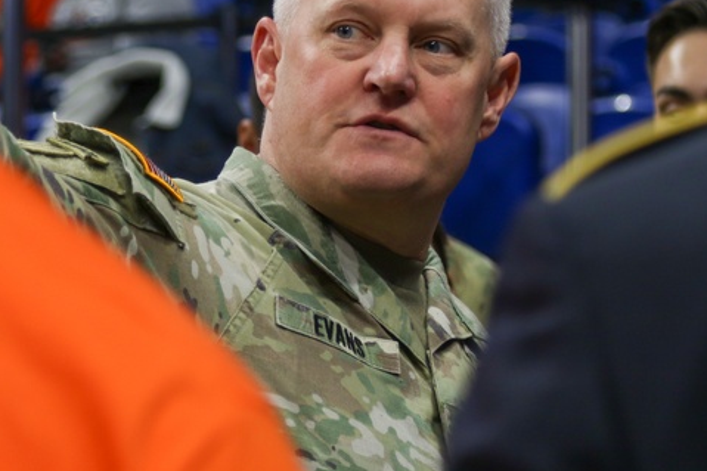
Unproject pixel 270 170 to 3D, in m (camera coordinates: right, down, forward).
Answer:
(-0.10, -0.08, 2.16)

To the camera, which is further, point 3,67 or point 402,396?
point 3,67

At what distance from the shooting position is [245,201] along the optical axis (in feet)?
6.94

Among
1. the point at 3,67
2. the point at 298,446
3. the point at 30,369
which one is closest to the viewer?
the point at 30,369

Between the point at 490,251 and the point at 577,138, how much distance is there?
38 centimetres

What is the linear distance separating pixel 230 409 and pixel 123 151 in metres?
1.10

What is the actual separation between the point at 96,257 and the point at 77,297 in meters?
0.04

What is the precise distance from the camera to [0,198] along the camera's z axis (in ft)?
2.59

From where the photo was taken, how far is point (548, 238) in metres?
0.91

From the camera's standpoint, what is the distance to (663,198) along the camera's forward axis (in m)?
0.91

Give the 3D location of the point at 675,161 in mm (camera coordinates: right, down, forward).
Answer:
(162, -37, 925)

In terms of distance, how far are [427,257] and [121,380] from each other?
154 centimetres

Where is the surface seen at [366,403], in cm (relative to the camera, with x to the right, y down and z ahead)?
(1, 18, 195)

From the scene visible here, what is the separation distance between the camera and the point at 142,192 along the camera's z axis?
1.83 metres

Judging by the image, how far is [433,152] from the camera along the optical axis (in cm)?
220

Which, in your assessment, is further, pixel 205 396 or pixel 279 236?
pixel 279 236

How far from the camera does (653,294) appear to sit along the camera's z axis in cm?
89

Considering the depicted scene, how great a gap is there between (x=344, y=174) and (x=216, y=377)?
1331 mm

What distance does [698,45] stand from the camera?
3374mm

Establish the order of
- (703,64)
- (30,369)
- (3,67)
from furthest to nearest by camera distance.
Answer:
(3,67) → (703,64) → (30,369)

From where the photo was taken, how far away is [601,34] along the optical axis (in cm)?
674

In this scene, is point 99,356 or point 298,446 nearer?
point 99,356

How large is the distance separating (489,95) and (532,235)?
149cm
